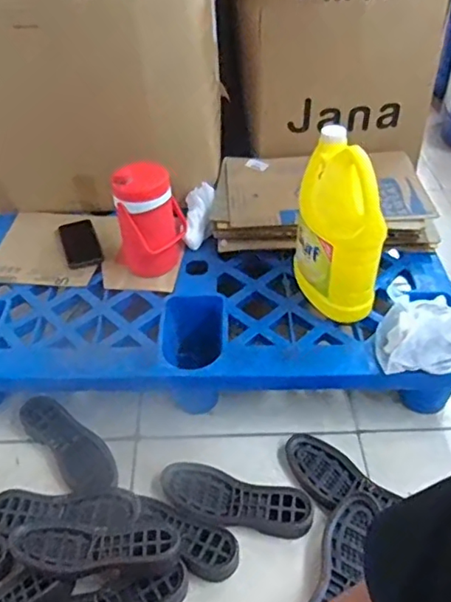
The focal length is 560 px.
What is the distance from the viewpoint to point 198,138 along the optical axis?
1.224 meters

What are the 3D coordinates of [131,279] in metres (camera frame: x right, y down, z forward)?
(-0.194, -0.044, 1.145)

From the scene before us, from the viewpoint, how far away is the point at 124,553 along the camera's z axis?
0.807 m

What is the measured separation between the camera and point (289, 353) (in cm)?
100.6

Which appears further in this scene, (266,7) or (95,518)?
(266,7)

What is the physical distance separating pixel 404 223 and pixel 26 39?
799 mm

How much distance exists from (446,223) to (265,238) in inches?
22.45

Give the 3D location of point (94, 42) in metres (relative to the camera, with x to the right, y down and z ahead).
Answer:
(-0.235, -0.464, 0.995)

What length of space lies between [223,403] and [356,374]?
278 mm

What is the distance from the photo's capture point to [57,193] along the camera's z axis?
1.277 meters

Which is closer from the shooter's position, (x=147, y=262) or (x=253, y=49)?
(x=147, y=262)

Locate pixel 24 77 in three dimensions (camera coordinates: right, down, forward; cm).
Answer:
(-38.0, -42.2, 104.3)

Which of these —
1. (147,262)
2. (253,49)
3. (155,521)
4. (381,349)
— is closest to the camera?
(155,521)

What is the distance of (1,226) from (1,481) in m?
0.607

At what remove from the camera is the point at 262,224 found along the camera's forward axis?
117.3 centimetres

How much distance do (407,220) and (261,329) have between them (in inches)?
15.27

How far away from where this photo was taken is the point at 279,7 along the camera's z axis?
1.157m

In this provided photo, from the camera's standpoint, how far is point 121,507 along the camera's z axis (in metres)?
0.890

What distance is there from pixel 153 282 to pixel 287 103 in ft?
1.727

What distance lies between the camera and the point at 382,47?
1212mm

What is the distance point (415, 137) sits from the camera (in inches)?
52.79

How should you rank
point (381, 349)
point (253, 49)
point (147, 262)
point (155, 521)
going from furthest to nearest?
point (253, 49) → point (147, 262) → point (381, 349) → point (155, 521)

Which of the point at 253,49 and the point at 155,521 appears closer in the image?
the point at 155,521
